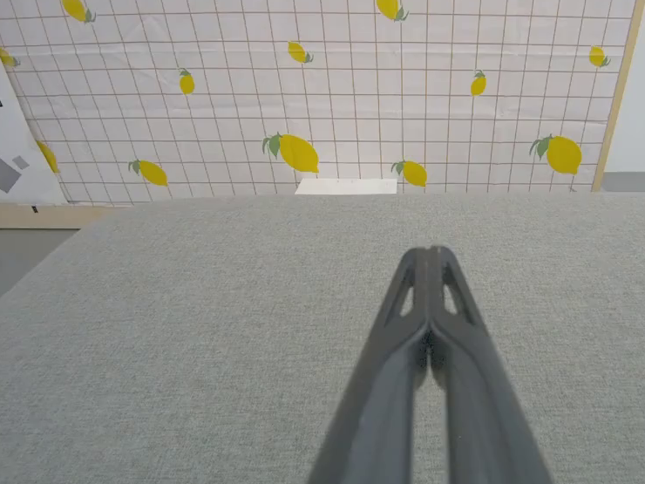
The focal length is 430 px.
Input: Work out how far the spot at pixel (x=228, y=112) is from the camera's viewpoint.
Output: approximately 96.4 cm
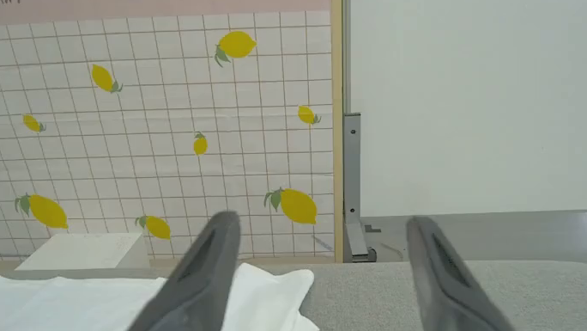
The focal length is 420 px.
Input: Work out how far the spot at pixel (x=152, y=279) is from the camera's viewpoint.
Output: approximately 44.5 cm
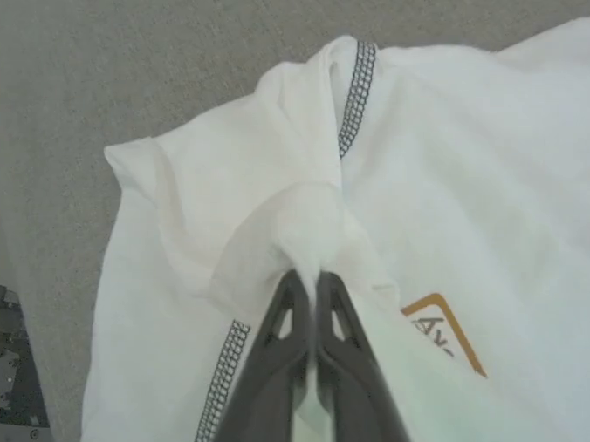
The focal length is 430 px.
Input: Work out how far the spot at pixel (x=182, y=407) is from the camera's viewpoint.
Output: approximately 14.7 cm
